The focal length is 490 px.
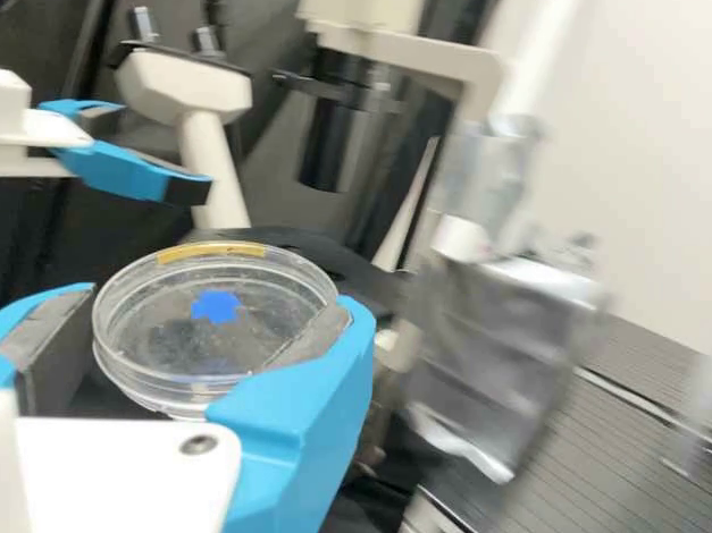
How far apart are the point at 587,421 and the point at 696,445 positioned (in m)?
0.084

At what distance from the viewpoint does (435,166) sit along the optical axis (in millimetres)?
1234

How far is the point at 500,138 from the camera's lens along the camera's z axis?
0.942ft

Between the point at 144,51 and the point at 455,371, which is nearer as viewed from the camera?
the point at 455,371

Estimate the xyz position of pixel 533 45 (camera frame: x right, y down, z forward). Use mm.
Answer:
(107, -134, 301)

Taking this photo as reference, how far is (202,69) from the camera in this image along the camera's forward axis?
1.727 feet

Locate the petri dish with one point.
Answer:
[203, 337]

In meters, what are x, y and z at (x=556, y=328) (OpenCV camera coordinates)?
(0.116, 0.036, 0.287)

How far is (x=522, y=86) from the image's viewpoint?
29.6cm

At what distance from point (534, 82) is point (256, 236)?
28.7 centimetres

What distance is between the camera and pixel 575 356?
0.312 m

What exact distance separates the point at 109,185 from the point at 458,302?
28.9 centimetres

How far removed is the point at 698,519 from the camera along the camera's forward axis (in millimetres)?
326

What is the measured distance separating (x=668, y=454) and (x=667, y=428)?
0.047 meters

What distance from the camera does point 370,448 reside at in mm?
326

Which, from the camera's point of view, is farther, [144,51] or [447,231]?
[144,51]

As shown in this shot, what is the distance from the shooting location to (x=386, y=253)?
4.432 feet
